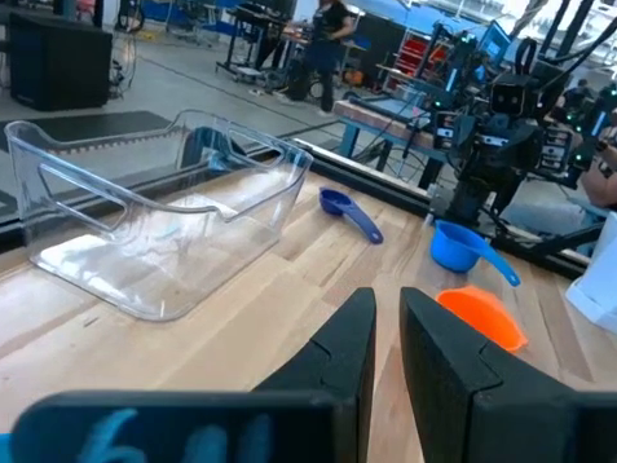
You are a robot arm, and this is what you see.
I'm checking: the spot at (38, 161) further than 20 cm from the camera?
Yes
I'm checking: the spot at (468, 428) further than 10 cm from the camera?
No
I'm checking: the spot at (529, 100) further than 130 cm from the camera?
No
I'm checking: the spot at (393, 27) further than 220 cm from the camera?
Yes
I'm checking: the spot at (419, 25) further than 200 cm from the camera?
Yes
